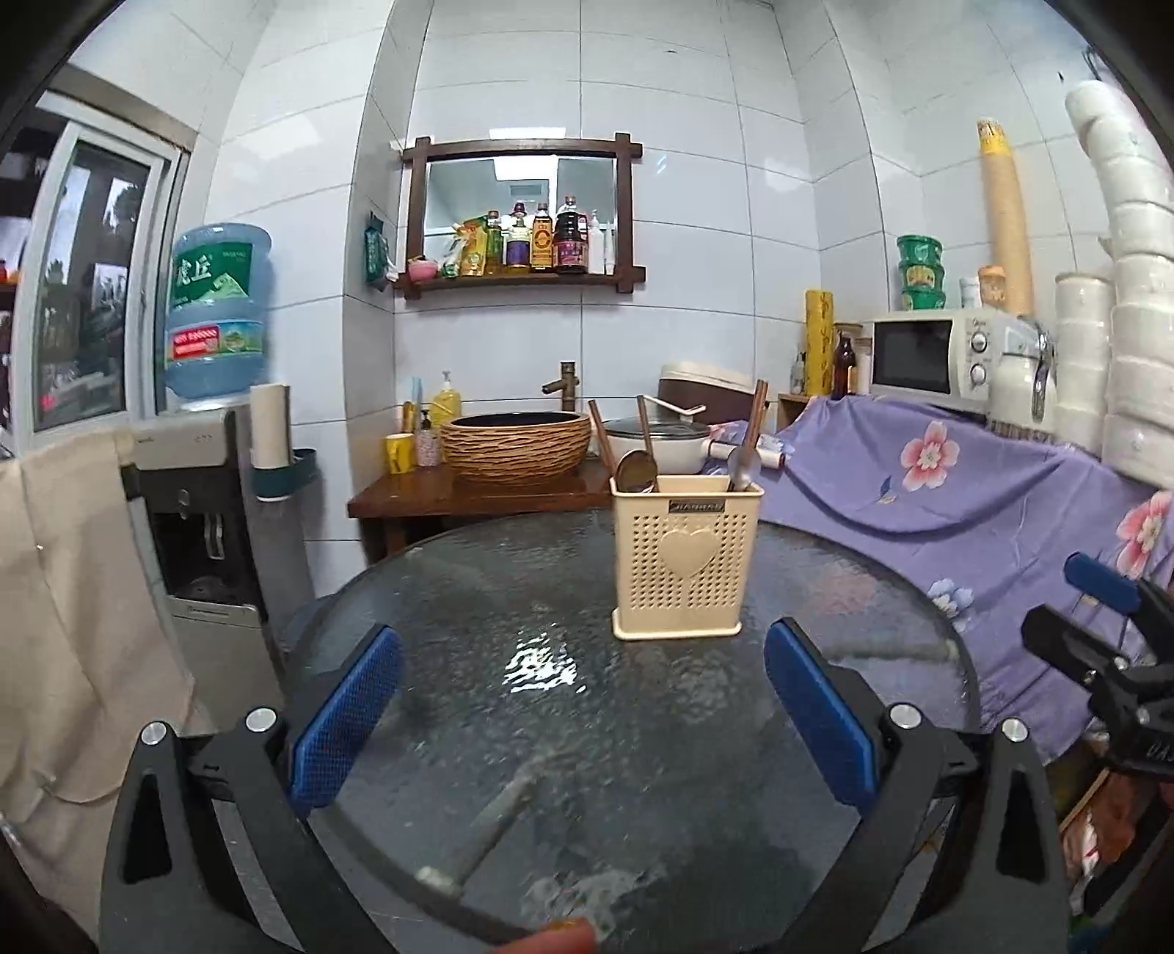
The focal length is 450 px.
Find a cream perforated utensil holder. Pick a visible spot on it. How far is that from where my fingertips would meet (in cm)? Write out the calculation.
Where the fingertips would meet: pixel (584, 612), depth ≈ 13.1 cm
Cream perforated utensil holder: pixel (687, 538), depth ≈ 41.6 cm
Ahead = object depth − fingertip depth = 41.6 − 13.1 = 28.5 cm
Right of the fingertips ≈ 9.6 cm
Down from the fingertips ≈ 0.6 cm
Total distance = √(ahead² + right² + down²) = √(28.5² + 9.6² + 0.6²) = 30.1 cm
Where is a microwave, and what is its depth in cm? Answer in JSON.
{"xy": [939, 359], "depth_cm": 81.9}
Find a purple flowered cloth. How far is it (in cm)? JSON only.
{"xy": [963, 528], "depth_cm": 63.9}
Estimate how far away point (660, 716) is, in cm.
33.8
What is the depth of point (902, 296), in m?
0.98
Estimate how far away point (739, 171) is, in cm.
125.4
